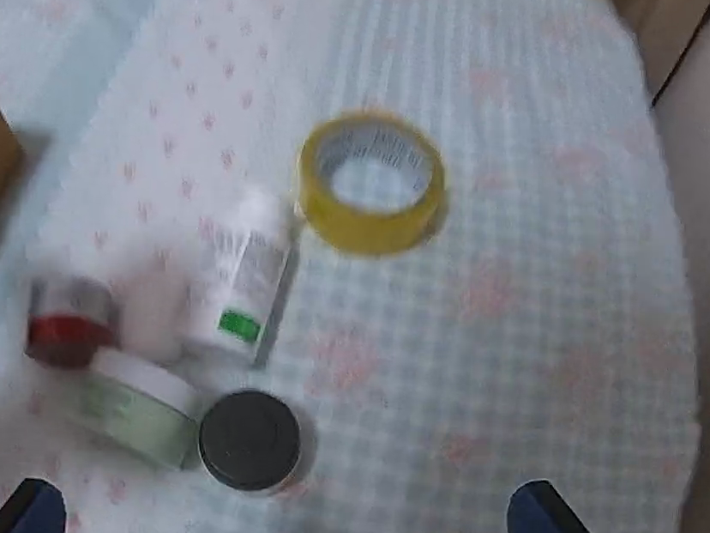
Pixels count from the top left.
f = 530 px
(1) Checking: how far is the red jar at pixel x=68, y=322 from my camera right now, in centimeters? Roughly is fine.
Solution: 29 centimeters.
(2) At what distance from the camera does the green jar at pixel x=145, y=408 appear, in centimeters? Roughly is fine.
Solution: 27 centimeters.
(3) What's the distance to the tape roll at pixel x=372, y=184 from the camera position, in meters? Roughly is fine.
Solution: 0.37 meters.
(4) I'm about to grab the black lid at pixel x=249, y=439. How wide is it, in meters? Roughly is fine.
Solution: 0.06 meters.
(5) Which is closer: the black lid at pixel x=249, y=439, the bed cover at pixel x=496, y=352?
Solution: The black lid.
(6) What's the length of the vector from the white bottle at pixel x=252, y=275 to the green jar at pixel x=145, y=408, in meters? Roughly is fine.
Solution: 0.10 meters.
